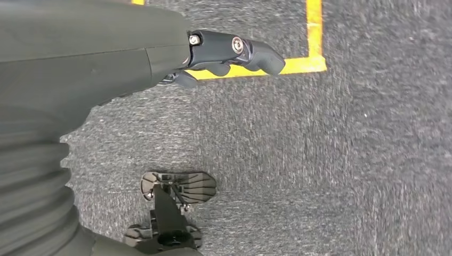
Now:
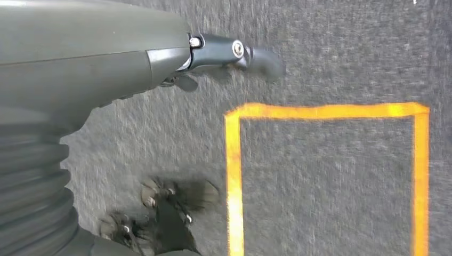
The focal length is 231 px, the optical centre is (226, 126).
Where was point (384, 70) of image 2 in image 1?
[385, 31]
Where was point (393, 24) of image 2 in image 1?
out of view
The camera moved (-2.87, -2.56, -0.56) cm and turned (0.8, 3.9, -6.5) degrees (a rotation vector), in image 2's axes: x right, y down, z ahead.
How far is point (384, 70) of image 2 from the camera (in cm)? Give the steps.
Same point in image 1: (385, 31)
Lens distortion: small
Without the rotation = (385, 31) rotated by (-0.8, -3.9, 6.5) degrees = (371, 56)
Shift in y = 56 - 70 = -14 px
Pixels from centre = 56 - 126 = -70 px
Depth = (focal length * move down - pixels from centre * move ahead) / shift = (231 * (-2.56) - (-70) * (-0.56)) / (-14) = (-591.36 - 39.2) / (-14) = -630.56 / (-14) = 45.0 cm
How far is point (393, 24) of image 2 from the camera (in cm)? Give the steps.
Same point in image 1: out of view, so can't triangulate
Depth ~ 44.5 cm
